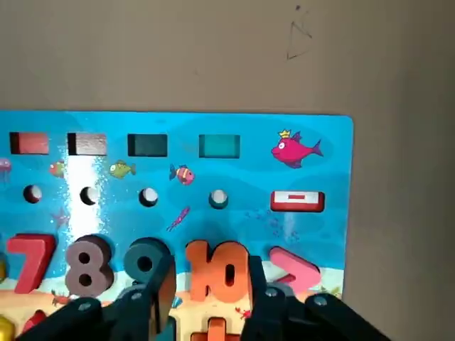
Rotate this image 180 degrees: would the red block at (37, 246) then appear higher than the printed magenta fish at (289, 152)?
yes
Dragging the mouse pointer from the printed magenta fish to the red block at (37, 246) in this image, which way would it move, left or right?
left
If we want the printed magenta fish and the red block at (37, 246) less likely to touch, which way should the printed magenta fish be nudged sideways in the picture, right or left?
right
If I push the toy board at (131, 188) from its right side, will it move away from the centre or toward the centre of the photo?
away from the centre
